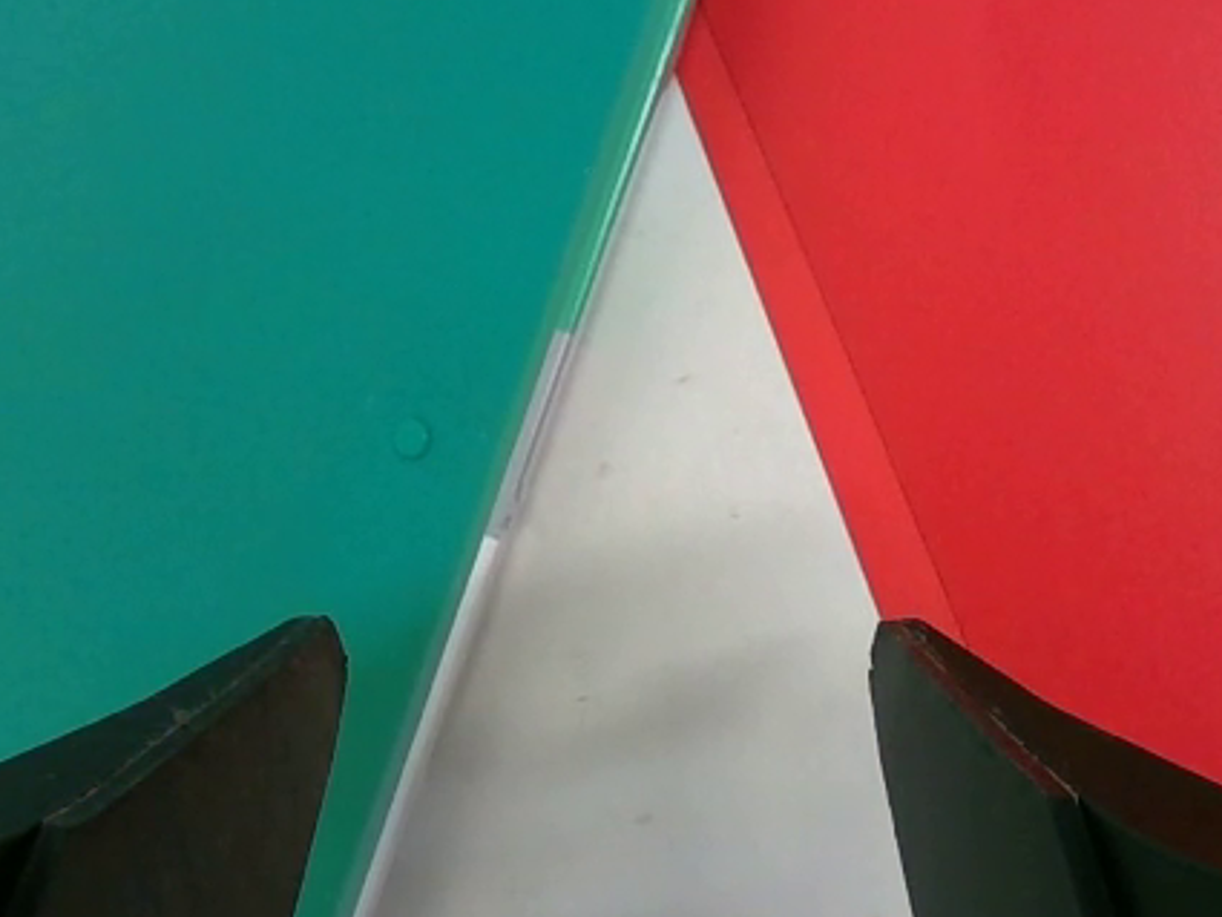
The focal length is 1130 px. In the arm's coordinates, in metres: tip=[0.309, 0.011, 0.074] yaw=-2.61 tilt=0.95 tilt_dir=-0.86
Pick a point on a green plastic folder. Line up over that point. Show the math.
Green plastic folder: at (182, 168)
Going straight down, the gripper lands at: (717, 617)
Error right in the picture ≈ -0.109 m
Error up in the picture ≈ 0.095 m
Picture right, in the arm's axes = (cos(yaw), sin(yaw)) = (cos(-2.61), sin(-2.61)) = (-0.862, -0.507)
Picture up, in the arm's axes = (-sin(yaw), cos(yaw)) = (0.507, -0.862)
Move = error right × picture right + error up × picture up = -0.109 × (-0.862, -0.507) + 0.095 × (0.507, -0.862) = (0.142, -0.027) m
Target = tip + move = (0.309, 0.011) + (0.142, -0.027) = (0.451, -0.016) m
Length of the move = √(0.142² + (-0.027)²) = 0.145 m
Already lined up (within 0.02 m)? 0.145 ≥ 0.02, so no
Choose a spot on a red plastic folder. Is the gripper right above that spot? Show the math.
Red plastic folder: at (1134, 133)
Going straight down, the gripper lands at: (717, 617)
Error right in the picture ≈ 0.079 m
Error up in the picture ≈ 0.088 m
Picture right, in the arm's axes = (cos(yaw), sin(yaw)) = (cos(-2.61), sin(-2.61)) = (-0.862, -0.507)
Picture up, in the arm's axes = (-sin(yaw), cos(yaw)) = (0.507, -0.862)
Move = error right × picture right + error up × picture up = 0.079 × (-0.862, -0.507) + 0.088 × (0.507, -0.862) = (-0.023, -0.116) m
Target = tip + move = (0.309, 0.011) + (-0.023, -0.116) = (0.286, -0.105) m
Length of the move = √((-0.023)² + (-0.116)²) = 0.118 m
Lined up (within 0.02 m)? 0.118 ≥ 0.02, so no
